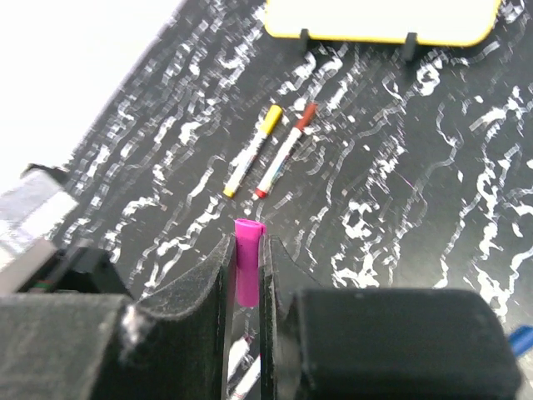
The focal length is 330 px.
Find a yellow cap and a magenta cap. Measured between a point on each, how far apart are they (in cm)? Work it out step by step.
Yellow cap: at (275, 112), depth ≈ 44.9 cm
Magenta cap: at (248, 231), depth ≈ 14.3 cm
Gap across the image ≈ 13.7 cm
Depth gap = 44.9 - 14.3 = 30.6 cm
Total distance = sqrt(gap across the image^2 + depth gap^2) = sqrt(13.7^2 + 30.6^2) = 33.5 cm
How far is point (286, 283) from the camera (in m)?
0.09
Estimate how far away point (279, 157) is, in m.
0.42
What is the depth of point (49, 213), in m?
0.14
